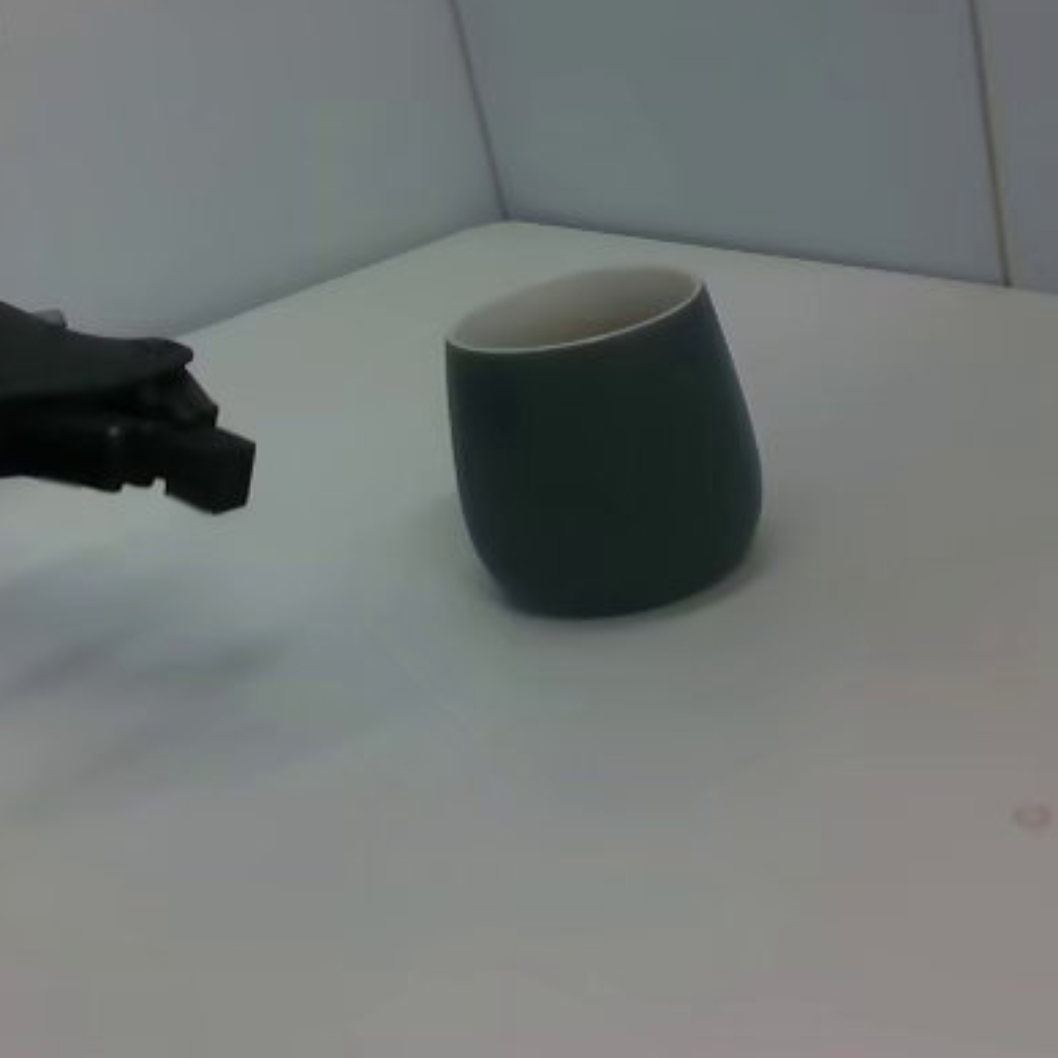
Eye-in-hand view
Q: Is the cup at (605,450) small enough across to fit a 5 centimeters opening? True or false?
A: false
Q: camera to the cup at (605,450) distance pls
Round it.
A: around 48 centimeters
